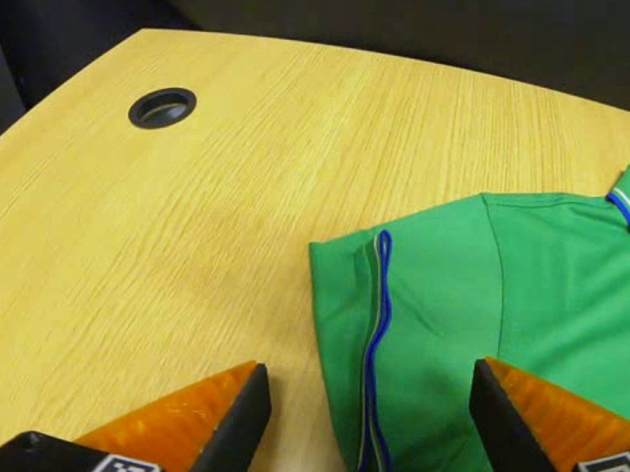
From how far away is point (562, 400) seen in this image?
10.5cm

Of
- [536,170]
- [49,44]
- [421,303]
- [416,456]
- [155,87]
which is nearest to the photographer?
[416,456]

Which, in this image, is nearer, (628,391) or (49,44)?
(628,391)

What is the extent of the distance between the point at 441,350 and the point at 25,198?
10.71 inches

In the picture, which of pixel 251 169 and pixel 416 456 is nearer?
pixel 416 456

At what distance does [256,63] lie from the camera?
0.34 metres

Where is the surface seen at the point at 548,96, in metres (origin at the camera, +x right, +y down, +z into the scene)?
(0.192, -0.132, 0.298)

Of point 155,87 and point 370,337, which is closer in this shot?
point 370,337

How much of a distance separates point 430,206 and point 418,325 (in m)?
0.08

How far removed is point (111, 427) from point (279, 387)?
81 millimetres

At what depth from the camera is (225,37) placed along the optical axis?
0.37 m

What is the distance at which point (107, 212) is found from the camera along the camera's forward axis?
233 millimetres

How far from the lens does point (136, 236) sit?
22.2 cm

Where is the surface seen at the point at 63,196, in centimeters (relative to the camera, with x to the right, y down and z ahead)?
(-16.5, -2.5, 24.2)

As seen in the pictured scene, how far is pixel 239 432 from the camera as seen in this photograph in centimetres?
11.8

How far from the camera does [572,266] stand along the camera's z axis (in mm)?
190

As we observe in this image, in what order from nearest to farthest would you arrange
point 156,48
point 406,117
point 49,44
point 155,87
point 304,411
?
1. point 304,411
2. point 406,117
3. point 155,87
4. point 156,48
5. point 49,44

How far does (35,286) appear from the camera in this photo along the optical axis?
20.0 cm

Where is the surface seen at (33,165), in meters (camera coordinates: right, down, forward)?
(-0.211, -0.053, 0.262)

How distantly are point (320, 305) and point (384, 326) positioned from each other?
31mm

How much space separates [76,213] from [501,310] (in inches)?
9.57

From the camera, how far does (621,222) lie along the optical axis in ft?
0.67

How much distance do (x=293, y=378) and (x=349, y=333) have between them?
0.108 feet
